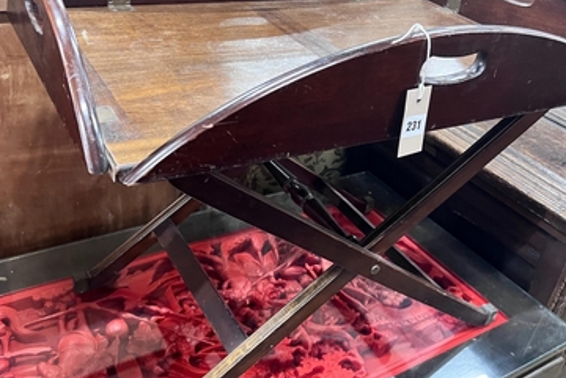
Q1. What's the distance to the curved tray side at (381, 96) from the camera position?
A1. 85.5 centimetres

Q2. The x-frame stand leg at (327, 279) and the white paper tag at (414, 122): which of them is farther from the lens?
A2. the x-frame stand leg

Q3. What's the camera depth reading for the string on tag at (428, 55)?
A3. 85.7 centimetres

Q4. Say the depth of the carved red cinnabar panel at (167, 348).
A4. 124.3 centimetres

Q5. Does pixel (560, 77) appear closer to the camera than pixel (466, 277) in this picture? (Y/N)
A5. Y

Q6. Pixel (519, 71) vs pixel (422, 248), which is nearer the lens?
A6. pixel (519, 71)

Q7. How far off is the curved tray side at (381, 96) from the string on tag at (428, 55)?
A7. 6.5 centimetres

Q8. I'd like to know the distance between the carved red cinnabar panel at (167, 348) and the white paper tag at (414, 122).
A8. 57.0 centimetres

